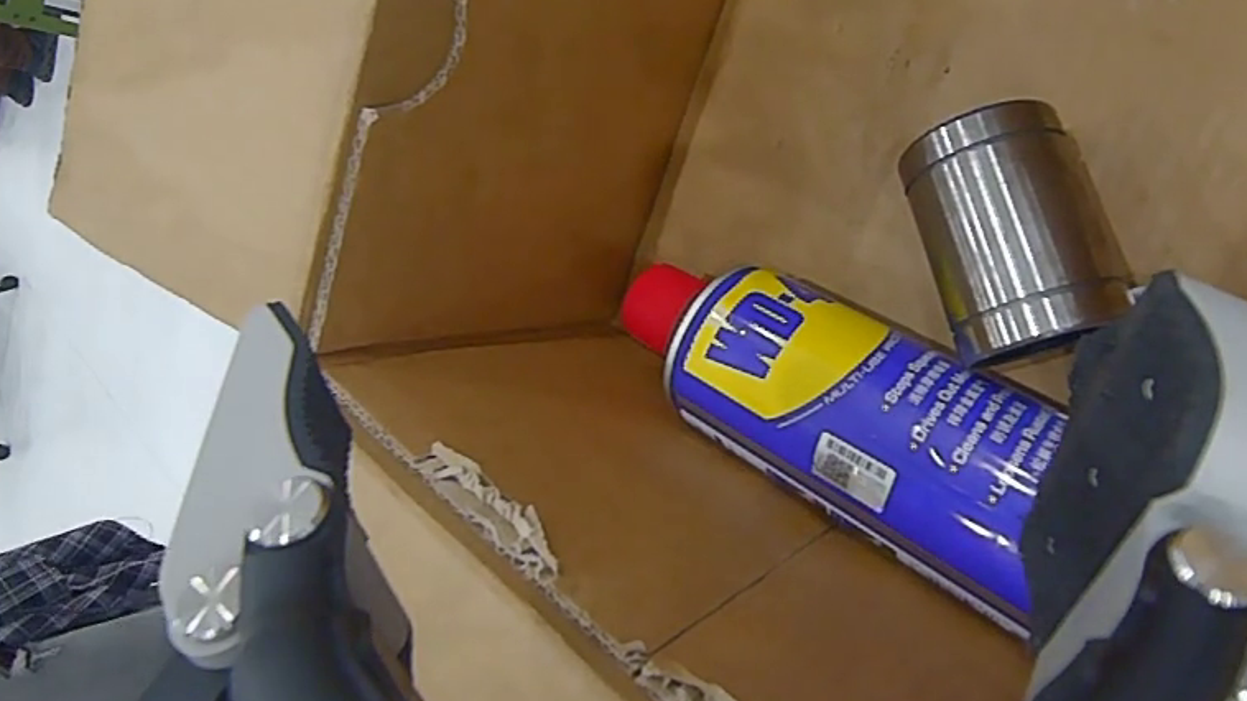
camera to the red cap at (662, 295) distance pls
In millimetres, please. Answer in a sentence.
Measured from the camera, the red cap at (662, 295) is 298 mm away.
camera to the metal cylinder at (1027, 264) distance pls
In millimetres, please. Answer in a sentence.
Measured from the camera, the metal cylinder at (1027, 264) is 219 mm away.
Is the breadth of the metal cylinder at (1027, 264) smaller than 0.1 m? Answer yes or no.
Yes.
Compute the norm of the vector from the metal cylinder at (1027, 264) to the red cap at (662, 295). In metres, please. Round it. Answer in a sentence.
The distance of the metal cylinder at (1027, 264) from the red cap at (662, 295) is about 0.13 m.
